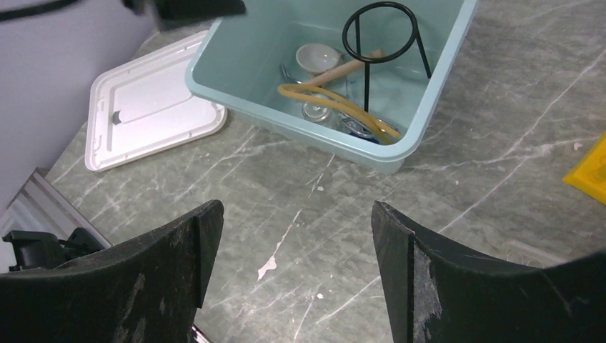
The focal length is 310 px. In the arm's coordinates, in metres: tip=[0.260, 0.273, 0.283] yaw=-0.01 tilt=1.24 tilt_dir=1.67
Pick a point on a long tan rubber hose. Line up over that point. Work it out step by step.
Long tan rubber hose: at (359, 114)
Where the gripper would land: (364, 256)
Offset right in the picture ≈ 0.009 m
Offset up in the picture ≈ 0.168 m
Picture right, in the arm's axes = (cos(yaw), sin(yaw)) = (cos(-0.01), sin(-0.01)) = (1.000, -0.010)
Picture up, in the arm's axes = (-sin(yaw), cos(yaw)) = (0.010, 1.000)
Move = offset right · picture right + offset up · picture up = 0.009 · (1.000, -0.010) + 0.168 · (0.010, 1.000) = (0.011, 0.168) m
Goal = tip + move = (0.260, 0.273) + (0.011, 0.168) = (0.271, 0.441) m
Length of the move = √(0.011² + 0.168²) = 0.168 m
Lined up to begin with (within 0.02 m)? 0.168 ≥ 0.02, so no
